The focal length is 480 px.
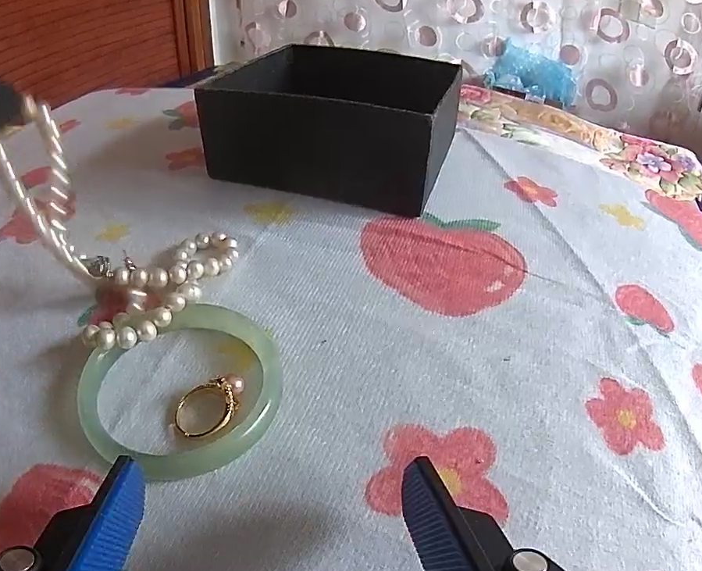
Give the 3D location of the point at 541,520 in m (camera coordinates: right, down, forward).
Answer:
(0.060, 0.067, 0.124)

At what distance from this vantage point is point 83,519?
75 millimetres

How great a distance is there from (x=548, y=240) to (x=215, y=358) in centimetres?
17.9

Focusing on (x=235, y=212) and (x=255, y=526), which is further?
(x=235, y=212)

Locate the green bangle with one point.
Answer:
(255, 424)

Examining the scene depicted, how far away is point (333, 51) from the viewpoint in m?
0.317

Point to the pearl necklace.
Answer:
(120, 280)

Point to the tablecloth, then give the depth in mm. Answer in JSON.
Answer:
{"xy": [589, 444], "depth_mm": 146}

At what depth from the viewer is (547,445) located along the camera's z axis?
5.71 inches

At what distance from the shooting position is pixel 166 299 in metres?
0.178

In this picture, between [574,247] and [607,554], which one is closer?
[607,554]

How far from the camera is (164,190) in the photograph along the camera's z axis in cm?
25.9

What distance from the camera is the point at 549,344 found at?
181 millimetres

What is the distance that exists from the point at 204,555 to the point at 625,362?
0.174 m

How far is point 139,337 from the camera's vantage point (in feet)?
0.539

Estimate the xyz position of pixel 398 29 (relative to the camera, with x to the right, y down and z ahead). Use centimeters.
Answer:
(24.5, -112.6, 189.9)

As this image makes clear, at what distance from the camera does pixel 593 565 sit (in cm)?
11.2

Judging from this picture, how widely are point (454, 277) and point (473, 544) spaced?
142mm

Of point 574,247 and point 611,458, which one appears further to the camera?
point 574,247

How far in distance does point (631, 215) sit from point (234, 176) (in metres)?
0.251
